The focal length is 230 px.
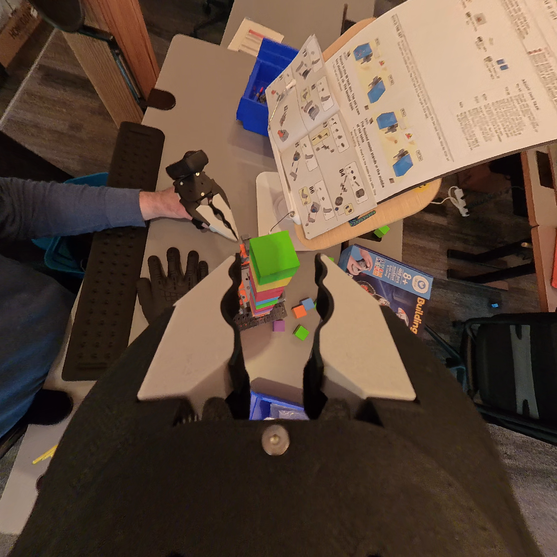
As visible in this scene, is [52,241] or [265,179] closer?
[265,179]

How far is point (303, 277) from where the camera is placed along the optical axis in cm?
59.5

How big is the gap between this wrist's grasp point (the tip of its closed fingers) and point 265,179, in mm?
547

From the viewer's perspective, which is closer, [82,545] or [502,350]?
[82,545]

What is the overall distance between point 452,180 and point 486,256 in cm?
78.7

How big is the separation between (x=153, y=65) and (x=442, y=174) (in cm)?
105.2

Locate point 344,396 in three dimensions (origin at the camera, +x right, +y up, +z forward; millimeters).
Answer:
(19, -34, 68)

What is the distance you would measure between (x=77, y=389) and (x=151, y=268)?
27.6 centimetres

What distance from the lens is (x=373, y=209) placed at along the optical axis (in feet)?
1.211

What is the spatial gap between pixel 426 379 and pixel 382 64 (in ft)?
1.578

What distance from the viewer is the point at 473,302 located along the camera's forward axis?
1901mm

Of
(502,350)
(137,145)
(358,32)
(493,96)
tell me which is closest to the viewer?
(493,96)

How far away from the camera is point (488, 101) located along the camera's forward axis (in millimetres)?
313

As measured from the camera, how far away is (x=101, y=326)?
47.8 centimetres

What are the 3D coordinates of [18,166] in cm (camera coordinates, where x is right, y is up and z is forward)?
(-85.0, 36.5, 76.4)

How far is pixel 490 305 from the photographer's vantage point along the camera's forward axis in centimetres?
192.2

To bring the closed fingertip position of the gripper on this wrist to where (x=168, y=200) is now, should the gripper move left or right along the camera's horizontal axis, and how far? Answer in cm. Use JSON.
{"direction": "left", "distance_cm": 23.2}

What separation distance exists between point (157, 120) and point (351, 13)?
1494 mm

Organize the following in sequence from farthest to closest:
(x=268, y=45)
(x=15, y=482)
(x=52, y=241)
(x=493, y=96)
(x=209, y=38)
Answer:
(x=209, y=38) → (x=52, y=241) → (x=268, y=45) → (x=15, y=482) → (x=493, y=96)

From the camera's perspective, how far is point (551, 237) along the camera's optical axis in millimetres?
1284

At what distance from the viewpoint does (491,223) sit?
2117 millimetres

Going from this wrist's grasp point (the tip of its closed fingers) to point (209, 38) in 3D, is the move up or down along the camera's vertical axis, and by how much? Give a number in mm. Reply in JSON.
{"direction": "up", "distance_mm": 2075}

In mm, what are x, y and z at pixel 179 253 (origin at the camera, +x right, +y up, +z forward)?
(-233, 60, 551)

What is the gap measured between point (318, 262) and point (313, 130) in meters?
0.390

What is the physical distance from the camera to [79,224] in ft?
1.550

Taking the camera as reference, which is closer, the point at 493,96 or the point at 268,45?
the point at 493,96

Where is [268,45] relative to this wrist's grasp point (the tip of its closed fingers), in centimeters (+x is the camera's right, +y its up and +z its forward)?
(-2.8, 61.0, 47.5)
